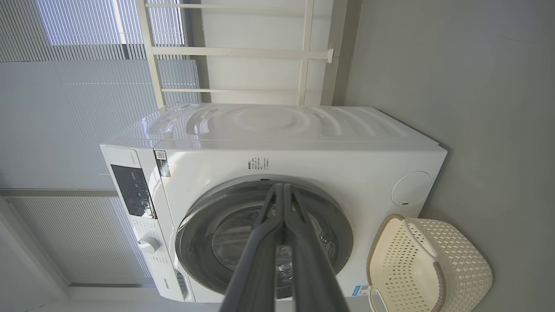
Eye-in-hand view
the door at (204, 221) to the control panel at (132, 191) dist: 0.176 m.
the door at (204, 221) depth from viewpoint: 0.485 m.
the control panel at (132, 191) camera range: 0.477 m.
straight-line distance pixel (383, 171) to pixel (427, 77): 0.314 m.
